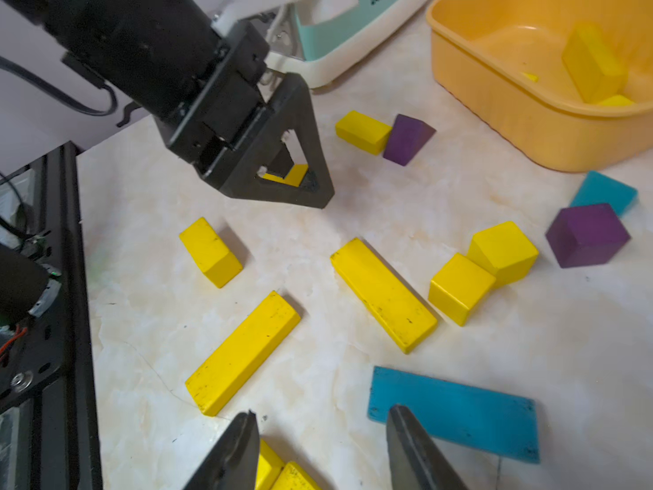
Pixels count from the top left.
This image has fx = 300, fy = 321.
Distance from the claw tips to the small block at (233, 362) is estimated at 14.1 cm.
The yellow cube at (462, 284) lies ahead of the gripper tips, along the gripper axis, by 10.5 cm.
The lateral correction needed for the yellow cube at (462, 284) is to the right.
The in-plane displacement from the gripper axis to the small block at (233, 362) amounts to 6.6 cm left and 7.4 cm down.
